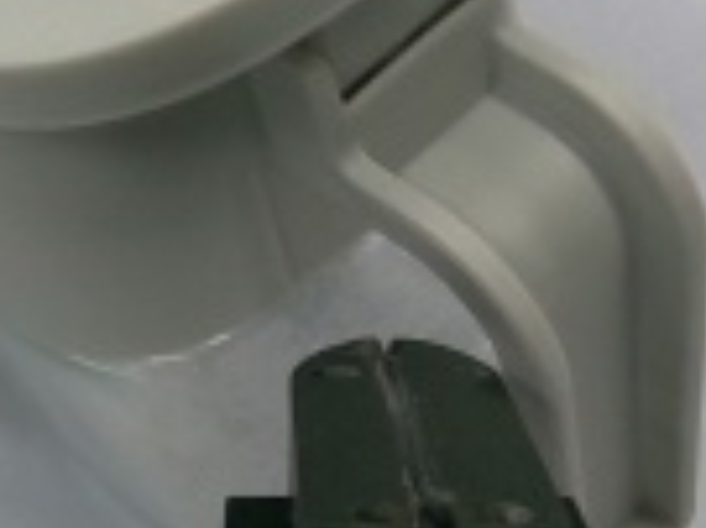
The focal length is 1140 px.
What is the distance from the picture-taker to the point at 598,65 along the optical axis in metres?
0.23

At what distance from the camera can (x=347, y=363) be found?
0.365 ft

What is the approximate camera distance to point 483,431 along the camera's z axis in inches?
3.66

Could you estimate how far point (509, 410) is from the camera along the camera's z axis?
0.316ft

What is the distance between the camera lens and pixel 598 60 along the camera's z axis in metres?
0.23

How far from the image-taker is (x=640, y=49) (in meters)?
0.23

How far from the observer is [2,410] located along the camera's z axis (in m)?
0.20

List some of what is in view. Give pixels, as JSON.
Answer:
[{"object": "moulded handle", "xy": [593, 290]}]

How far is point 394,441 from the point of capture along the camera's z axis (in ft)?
0.30
